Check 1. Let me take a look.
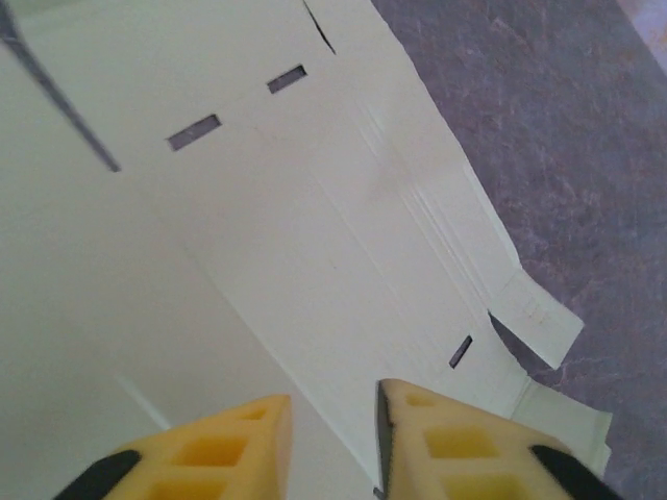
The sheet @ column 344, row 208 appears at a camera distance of 16.9 cm.
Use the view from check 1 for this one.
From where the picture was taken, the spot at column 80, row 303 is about 11.4 cm away.
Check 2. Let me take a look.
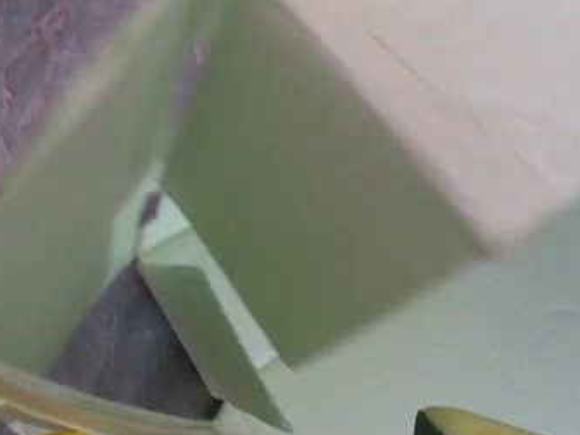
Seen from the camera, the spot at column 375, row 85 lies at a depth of 6.3 cm.
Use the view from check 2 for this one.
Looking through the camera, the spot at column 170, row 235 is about 16.7 cm away.
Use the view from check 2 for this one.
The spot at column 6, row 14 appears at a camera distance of 16.3 cm.
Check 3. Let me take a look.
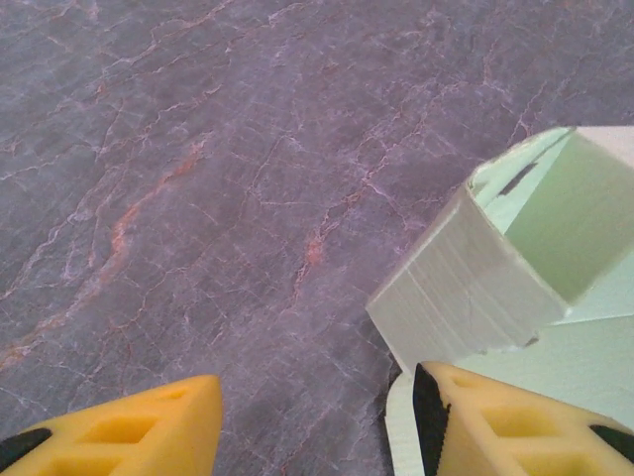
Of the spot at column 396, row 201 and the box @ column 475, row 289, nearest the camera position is the box @ column 475, row 289.
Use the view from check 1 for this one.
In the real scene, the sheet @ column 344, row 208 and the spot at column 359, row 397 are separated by 7.6 cm, point to point.
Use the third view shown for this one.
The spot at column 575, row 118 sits 30.6 cm from the camera.
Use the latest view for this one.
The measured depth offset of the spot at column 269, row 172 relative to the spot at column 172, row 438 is 18.9 cm.
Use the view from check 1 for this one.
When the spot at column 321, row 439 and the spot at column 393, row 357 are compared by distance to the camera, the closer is the spot at column 321, row 439.
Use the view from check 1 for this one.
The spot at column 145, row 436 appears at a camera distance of 11.9 cm.
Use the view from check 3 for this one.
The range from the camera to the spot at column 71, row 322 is 20.2 cm.
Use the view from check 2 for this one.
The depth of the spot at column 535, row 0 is 7.3 cm.
